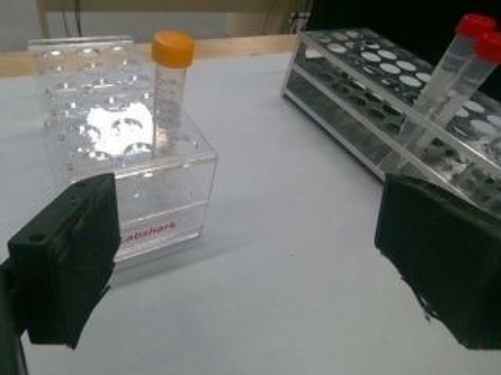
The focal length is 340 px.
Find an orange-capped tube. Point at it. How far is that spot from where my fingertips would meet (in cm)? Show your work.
Where the fingertips would meet: at (243, 193), depth ≈ 11.2 cm
Orange-capped tube: at (173, 50), depth ≈ 16.4 cm
Forward = object depth - fingertip depth = 16.4 - 11.2 = 5.2 cm
Right of the fingertips ≈ -2.9 cm
Down from the fingertips ≈ -6.8 cm
Total distance = sqrt(forward^2 + right^2 + down^2) = sqrt(5.2^2 + (-2.9)^2 + (-6.8)^2) = 9.0 cm
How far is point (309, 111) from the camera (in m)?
0.357
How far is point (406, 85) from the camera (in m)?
0.288
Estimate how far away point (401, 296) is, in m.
0.226
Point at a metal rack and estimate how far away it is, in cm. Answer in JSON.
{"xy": [357, 77], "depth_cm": 29.7}
